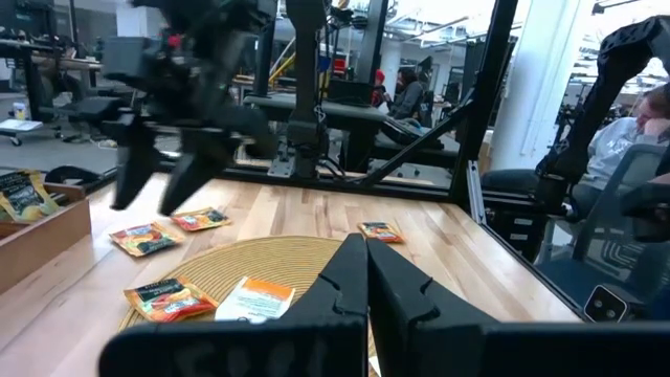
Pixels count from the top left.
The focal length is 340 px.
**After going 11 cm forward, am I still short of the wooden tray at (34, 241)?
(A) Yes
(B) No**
A

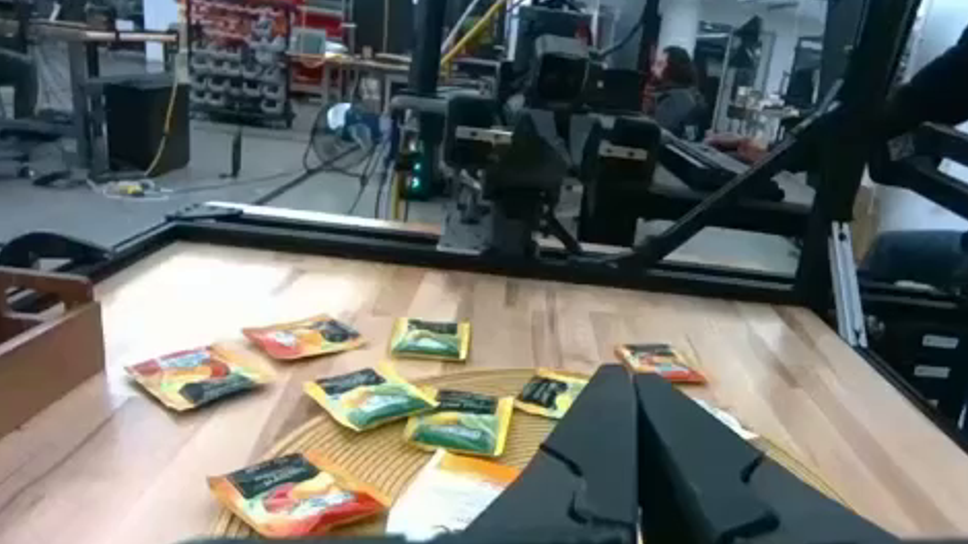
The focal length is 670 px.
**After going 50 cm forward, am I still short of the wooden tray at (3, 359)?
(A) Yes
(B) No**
B

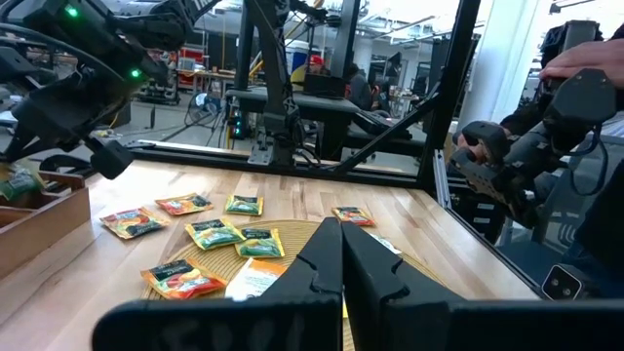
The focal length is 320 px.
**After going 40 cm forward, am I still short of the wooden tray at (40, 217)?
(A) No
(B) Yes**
A

